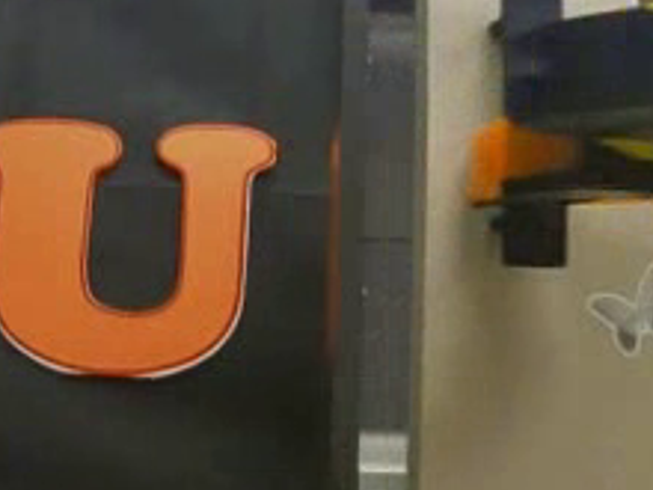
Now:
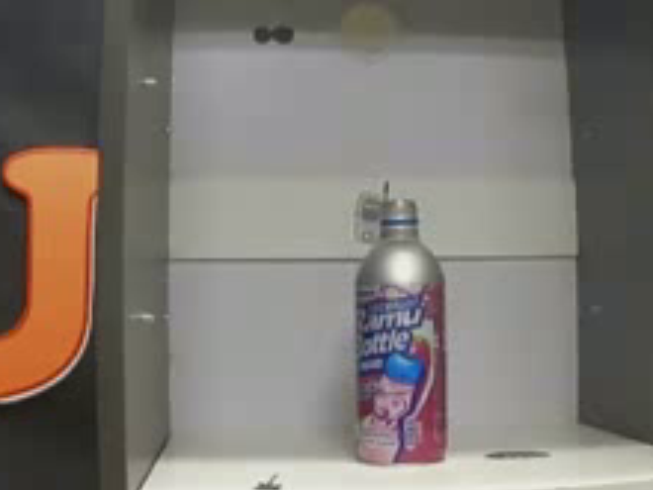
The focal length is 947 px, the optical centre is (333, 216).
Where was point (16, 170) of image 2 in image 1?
[170, 146]
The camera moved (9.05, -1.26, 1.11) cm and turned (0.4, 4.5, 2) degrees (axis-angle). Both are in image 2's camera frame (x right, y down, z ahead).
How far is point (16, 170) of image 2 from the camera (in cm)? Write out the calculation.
Same point in image 1: (170, 146)
Lens distortion: too large to triangulate
Estimated depth ≈ 92.7 cm
